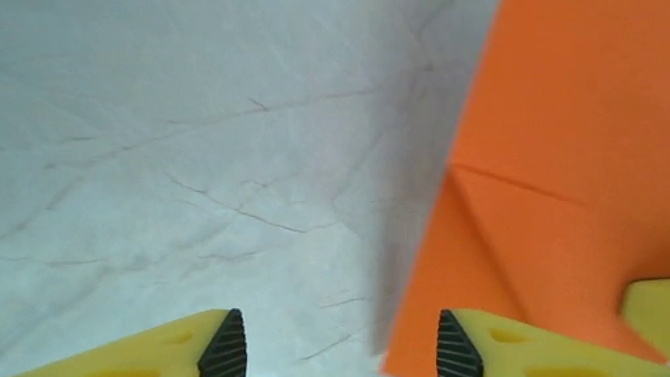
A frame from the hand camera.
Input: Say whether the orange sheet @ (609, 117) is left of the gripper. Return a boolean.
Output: false
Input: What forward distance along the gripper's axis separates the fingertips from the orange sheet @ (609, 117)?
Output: around 0.100 m
